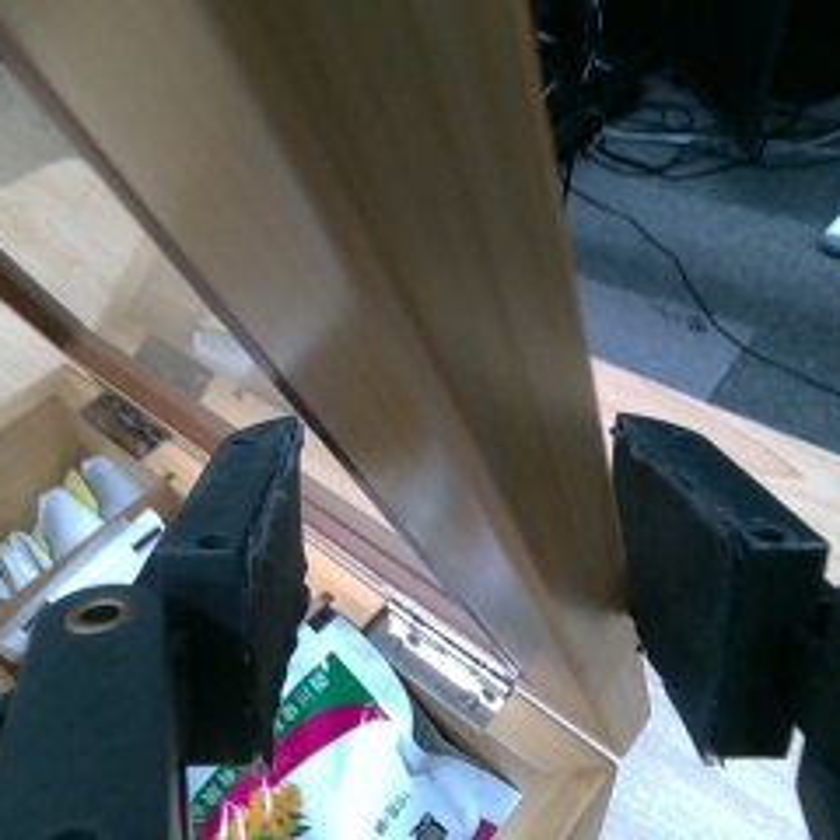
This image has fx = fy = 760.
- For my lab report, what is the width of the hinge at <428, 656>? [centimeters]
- 1.3 centimeters
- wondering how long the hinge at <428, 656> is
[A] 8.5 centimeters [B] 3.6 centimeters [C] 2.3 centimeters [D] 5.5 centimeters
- [B]
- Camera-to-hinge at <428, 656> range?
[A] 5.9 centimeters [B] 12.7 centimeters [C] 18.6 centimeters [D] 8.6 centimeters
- [C]
